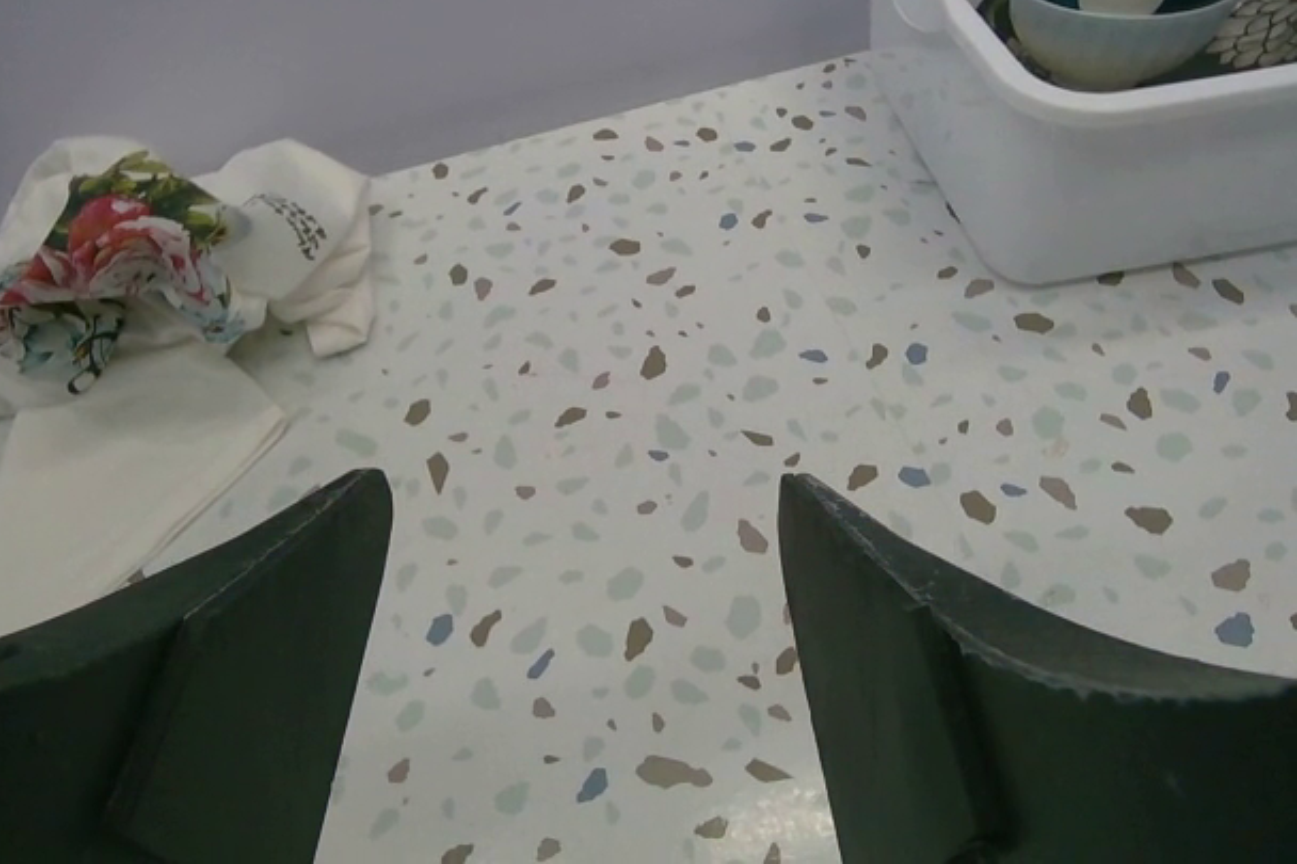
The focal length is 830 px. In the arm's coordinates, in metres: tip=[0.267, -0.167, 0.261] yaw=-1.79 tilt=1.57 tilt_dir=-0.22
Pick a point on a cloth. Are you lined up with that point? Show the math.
Cloth: at (124, 272)
Going straight down, the gripper lands at: (685, 828)
Offset right in the image ≈ -0.264 m
Offset up in the image ≈ 0.235 m
Image right, in the arm's axes = (cos(yaw), sin(yaw)) = (cos(-1.79), sin(-1.79)) = (-0.217, -0.976)
Image up, in the arm's axes = (-sin(yaw), cos(yaw)) = (0.976, -0.217)
Move = offset right × image right + offset up × image up = -0.264 × (-0.217, -0.976) + 0.235 × (0.976, -0.217) = (0.287, 0.207) m
Goal = tip + move = (0.267, -0.167) + (0.287, 0.207) = (0.554, 0.040) m
Distance to move = √(0.287² + 0.207²) = 0.354 m
Lined up (within 0.02 m)? 0.354 ≥ 0.02, so no
